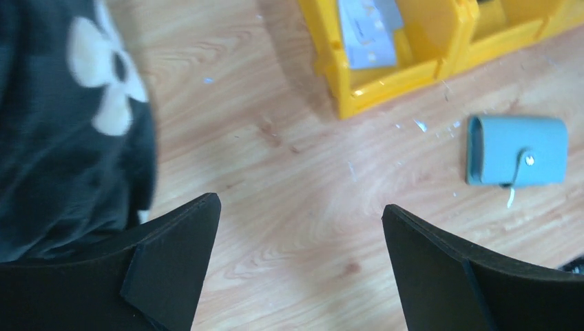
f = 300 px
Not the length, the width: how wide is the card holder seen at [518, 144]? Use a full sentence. The physical width of the card holder seen at [518, 144] comes out to 10.4 centimeters.
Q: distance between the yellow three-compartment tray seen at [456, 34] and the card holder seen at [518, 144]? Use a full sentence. The real-world distance between the yellow three-compartment tray seen at [456, 34] and the card holder seen at [518, 144] is approximately 14.9 centimeters.
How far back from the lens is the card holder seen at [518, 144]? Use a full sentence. Seen from the camera, the card holder seen at [518, 144] lies at a depth of 31.5 centimeters.
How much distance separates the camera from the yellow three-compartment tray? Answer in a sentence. The distance from the camera to the yellow three-compartment tray comes out to 25.2 centimeters.
